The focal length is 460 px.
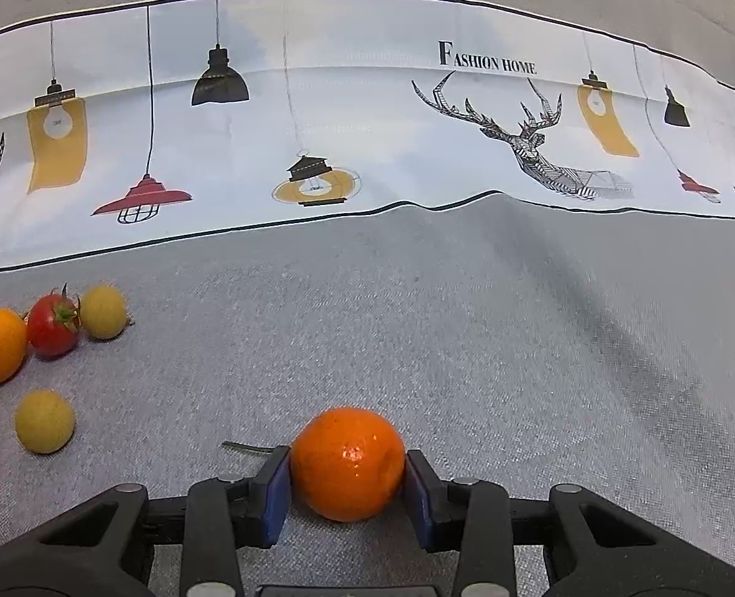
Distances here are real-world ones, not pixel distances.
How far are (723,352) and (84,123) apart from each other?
543 mm

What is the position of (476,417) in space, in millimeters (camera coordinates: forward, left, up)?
(177, -44, -46)

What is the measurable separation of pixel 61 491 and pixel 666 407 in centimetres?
26.0

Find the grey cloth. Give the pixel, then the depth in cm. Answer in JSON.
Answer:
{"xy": [541, 339], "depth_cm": 21.7}

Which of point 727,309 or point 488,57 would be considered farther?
point 488,57

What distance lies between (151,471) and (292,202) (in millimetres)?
221

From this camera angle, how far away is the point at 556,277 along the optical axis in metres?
0.26

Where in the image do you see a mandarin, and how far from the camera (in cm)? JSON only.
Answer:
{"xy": [348, 463], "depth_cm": 11.8}

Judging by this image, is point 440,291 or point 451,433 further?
point 440,291

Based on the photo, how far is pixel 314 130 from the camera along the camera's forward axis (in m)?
0.41

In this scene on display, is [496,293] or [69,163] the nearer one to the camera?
[496,293]

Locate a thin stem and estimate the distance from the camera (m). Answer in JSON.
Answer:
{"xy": [246, 448], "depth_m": 0.161}

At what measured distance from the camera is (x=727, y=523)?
127 mm

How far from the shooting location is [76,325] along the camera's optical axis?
197 millimetres

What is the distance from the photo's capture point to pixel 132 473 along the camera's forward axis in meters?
0.15

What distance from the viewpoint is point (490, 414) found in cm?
17.8

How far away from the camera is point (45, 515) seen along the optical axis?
0.13m

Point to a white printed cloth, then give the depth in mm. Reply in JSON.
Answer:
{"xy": [292, 122], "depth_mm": 416}

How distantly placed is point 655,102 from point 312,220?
1.815ft

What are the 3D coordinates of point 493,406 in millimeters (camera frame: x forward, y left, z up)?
(182, -52, -43)

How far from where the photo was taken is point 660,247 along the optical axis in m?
0.31
